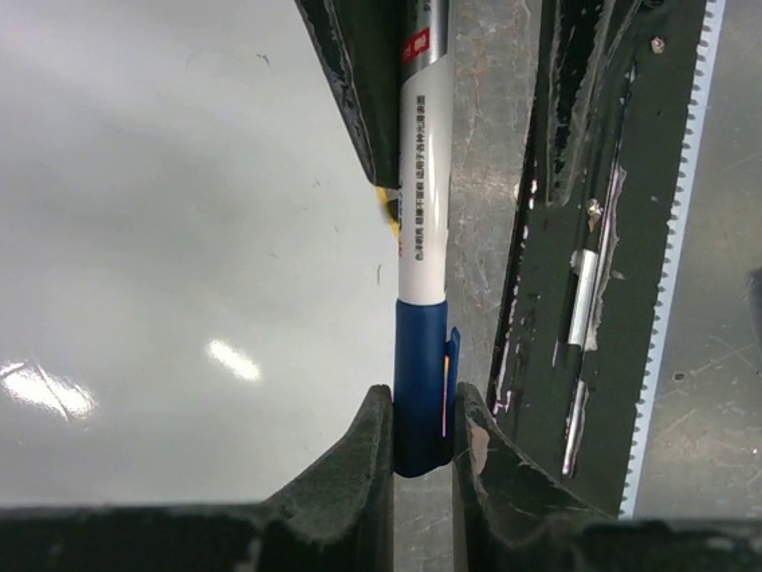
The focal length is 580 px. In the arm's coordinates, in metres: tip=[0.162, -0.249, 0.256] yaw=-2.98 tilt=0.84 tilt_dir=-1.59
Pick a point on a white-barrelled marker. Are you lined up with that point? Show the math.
White-barrelled marker: at (421, 202)
Where the gripper would land if it went straight down: (425, 396)
Error right in the image ≈ -0.007 m
Error up in the image ≈ 0.045 m
Image right, in the arm's axes = (cos(yaw), sin(yaw)) = (cos(-2.98), sin(-2.98)) = (-0.987, -0.161)
Image up, in the arm's axes = (-sin(yaw), cos(yaw)) = (0.161, -0.987)
Move = error right × image right + error up × image up = -0.007 × (-0.987, -0.161) + 0.045 × (0.161, -0.987) = (0.014, -0.043) m
Goal = tip + move = (0.162, -0.249) + (0.014, -0.043) = (0.176, -0.292) m
Length of the move = √(0.014² + (-0.043)²) = 0.045 m
Lined up (within 0.02 m)? 0.045 ≥ 0.02, so no
